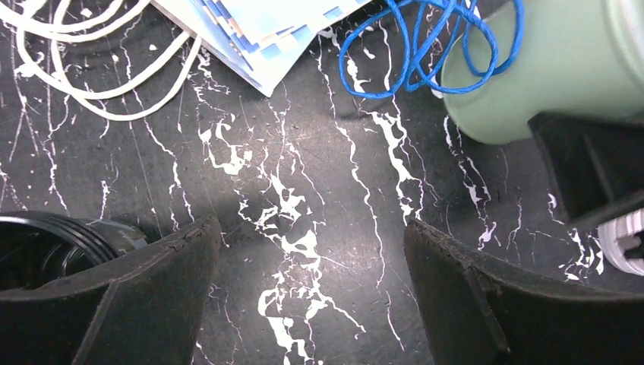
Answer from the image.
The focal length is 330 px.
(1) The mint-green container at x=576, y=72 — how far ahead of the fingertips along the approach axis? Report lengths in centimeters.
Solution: 7.1 cm.
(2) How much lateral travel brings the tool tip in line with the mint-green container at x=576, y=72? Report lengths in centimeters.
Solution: Right by 13.8 cm.
